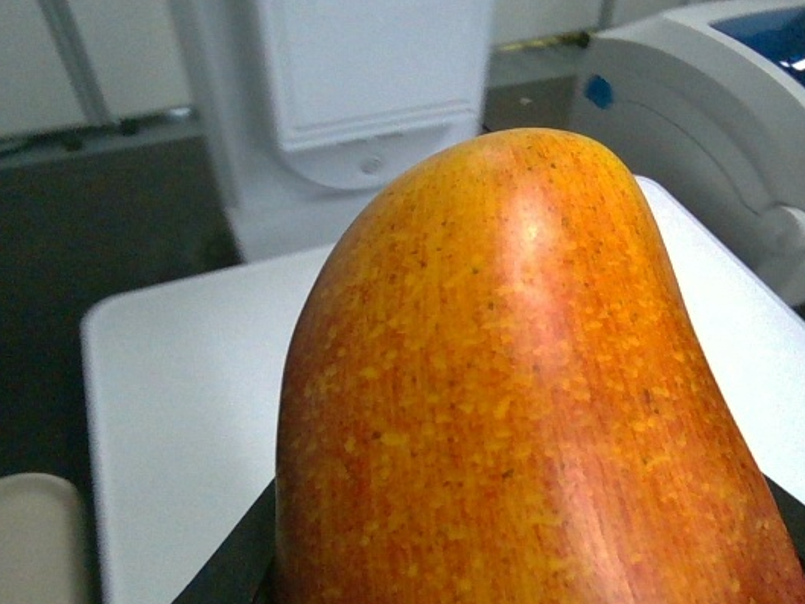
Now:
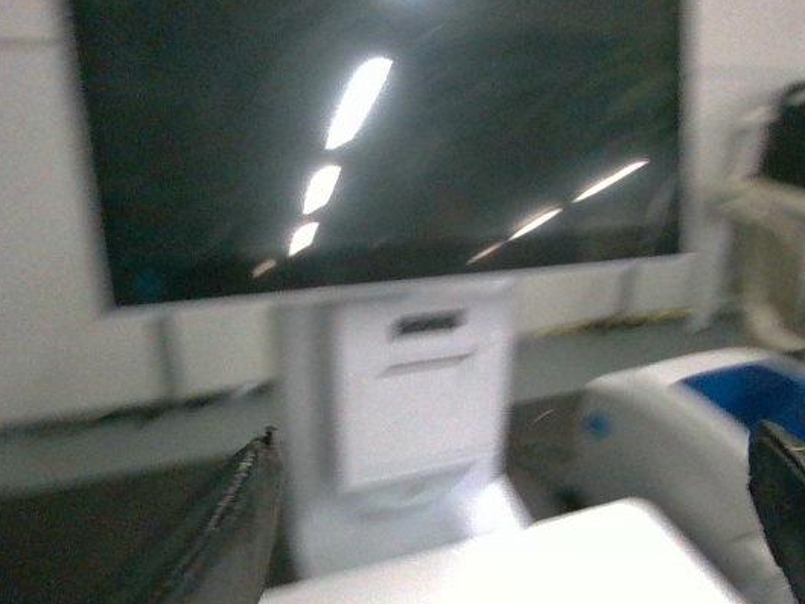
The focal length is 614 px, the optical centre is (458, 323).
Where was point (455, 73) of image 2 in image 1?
out of view
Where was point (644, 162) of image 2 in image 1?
out of view
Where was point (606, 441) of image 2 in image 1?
[611, 112]
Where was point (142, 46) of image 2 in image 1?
out of view
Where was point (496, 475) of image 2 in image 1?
hidden
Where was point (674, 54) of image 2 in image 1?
out of view
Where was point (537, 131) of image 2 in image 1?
out of view
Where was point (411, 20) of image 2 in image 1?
out of view
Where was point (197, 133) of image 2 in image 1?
out of view
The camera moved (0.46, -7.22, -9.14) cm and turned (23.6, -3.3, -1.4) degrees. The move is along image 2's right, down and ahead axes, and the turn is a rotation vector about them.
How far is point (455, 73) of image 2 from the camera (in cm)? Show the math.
Same point in image 1: out of view, so can't triangulate
Estimated depth ~ 34.2 cm
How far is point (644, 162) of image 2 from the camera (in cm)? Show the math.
Same point in image 1: out of view, so can't triangulate
Estimated depth ~ 38.8 cm
